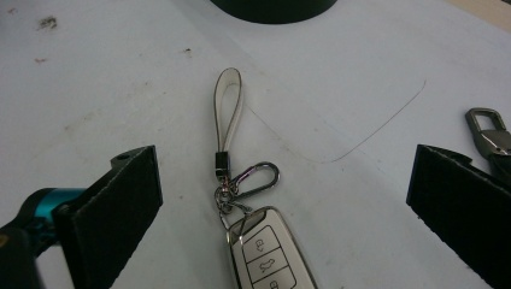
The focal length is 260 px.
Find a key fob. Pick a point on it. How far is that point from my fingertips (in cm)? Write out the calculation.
Where the fingertips would meet: pixel (276, 159), depth ≈ 11.2 cm
Key fob: pixel (269, 261), depth ≈ 14.0 cm
Ahead = object depth − fingertip depth = 14.0 − 11.2 = 2.8 cm
Right of the fingertips ≈ -0.1 cm
Down from the fingertips ≈ 5.7 cm
Total distance = √(ahead² + right² + down²) = √(2.8² + (-0.1)² + 5.7²) = 6.4 cm
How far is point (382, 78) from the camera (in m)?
0.220
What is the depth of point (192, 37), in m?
0.250
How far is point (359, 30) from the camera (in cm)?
25.0
